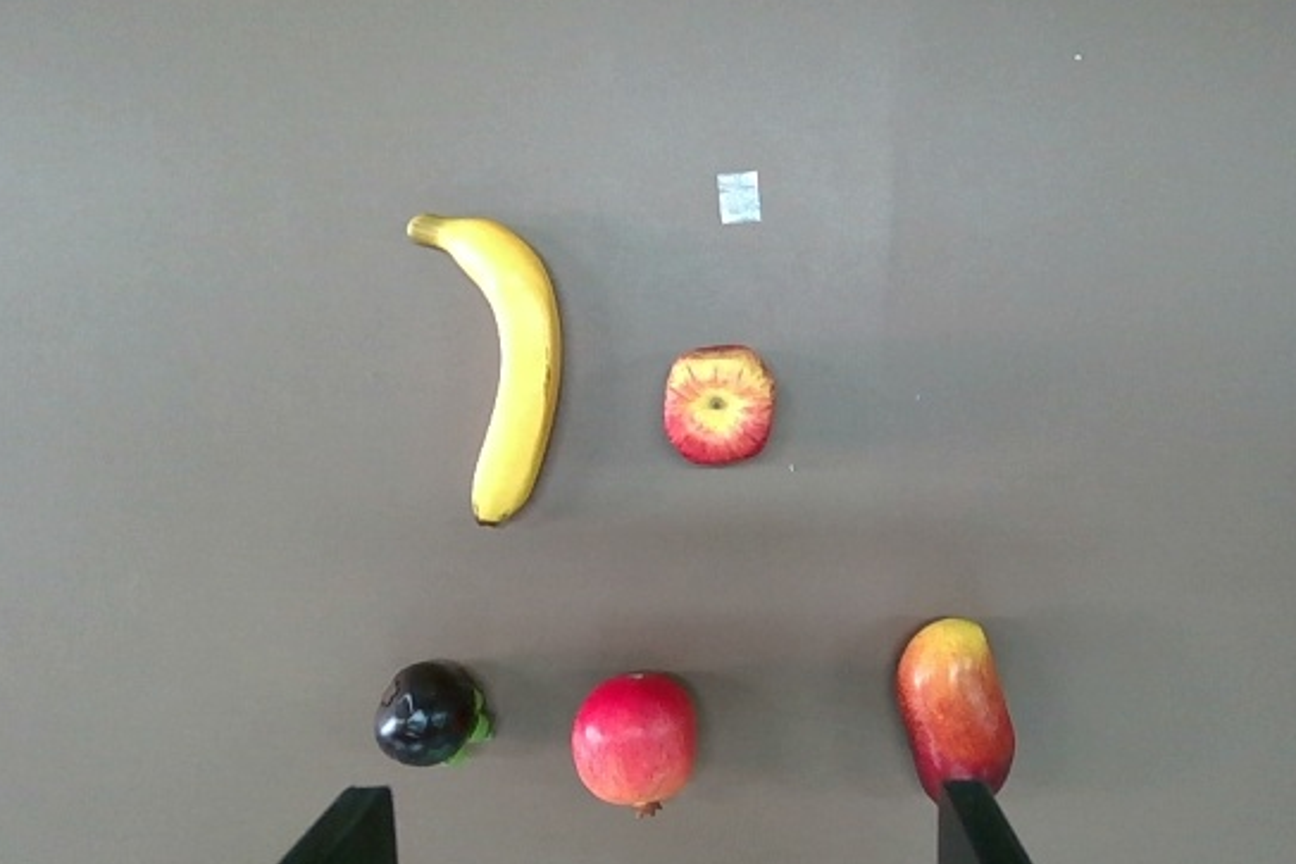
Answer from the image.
- the apple at column 720, row 386 width, estimated: 6 centimeters
- the banana depth value: 54 centimeters
